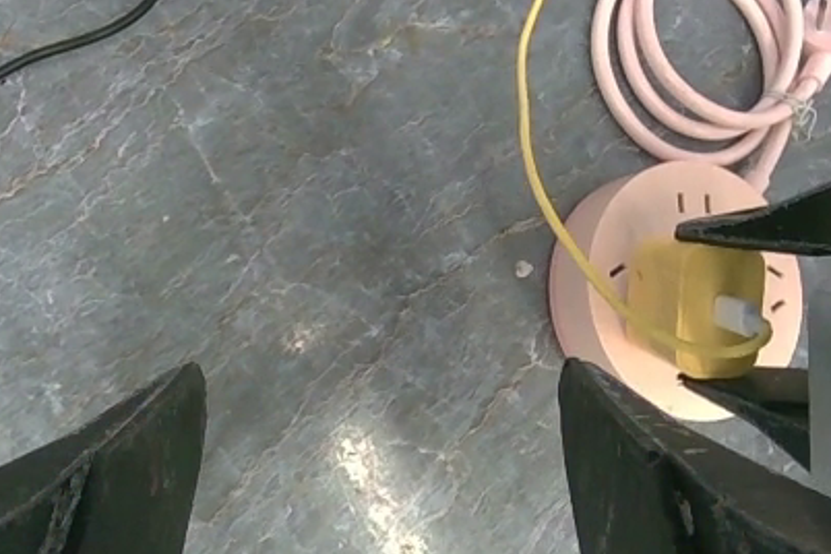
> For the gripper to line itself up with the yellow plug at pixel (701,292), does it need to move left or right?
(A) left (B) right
B
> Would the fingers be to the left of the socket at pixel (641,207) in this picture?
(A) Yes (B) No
A
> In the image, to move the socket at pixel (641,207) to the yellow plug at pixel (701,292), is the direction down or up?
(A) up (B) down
B
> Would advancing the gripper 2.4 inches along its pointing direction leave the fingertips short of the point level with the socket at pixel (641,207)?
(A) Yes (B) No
A
